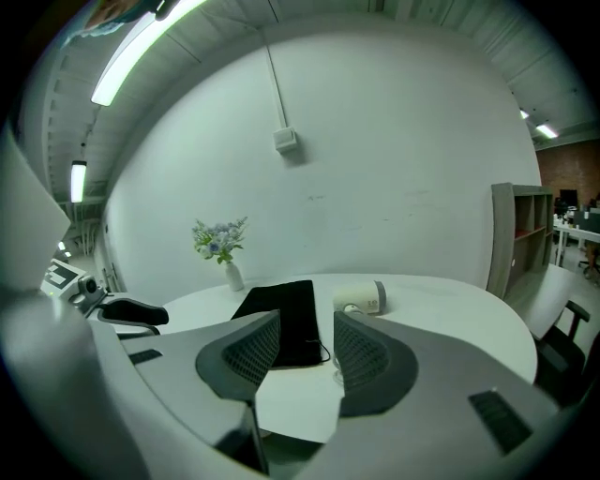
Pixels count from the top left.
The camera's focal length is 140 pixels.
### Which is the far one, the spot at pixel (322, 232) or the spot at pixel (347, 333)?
spot at pixel (322, 232)

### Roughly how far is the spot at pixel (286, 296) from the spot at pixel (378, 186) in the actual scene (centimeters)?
55.1

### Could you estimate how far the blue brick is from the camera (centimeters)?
can't see any blue brick

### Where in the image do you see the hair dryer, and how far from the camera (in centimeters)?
(365, 298), 28.5 centimeters

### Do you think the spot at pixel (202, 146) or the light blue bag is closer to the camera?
not in the image

